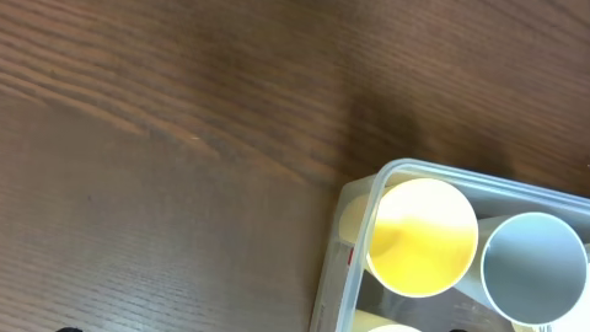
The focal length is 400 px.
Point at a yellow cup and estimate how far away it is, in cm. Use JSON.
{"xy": [424, 233], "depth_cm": 30.3}
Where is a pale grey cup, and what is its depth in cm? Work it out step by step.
Location: (526, 277)
Edges: (508, 318), (546, 214)
Size in pixels = √((546 - 508)² + (318 - 214)²) = 111 px
Physical size ≈ 7.7 cm
Depth = focal length × physical size / size in pixels = 400 × 7.7 / 111 = 27.7 cm
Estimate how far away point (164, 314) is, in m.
0.321
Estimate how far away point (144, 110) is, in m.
0.315
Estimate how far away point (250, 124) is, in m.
0.326
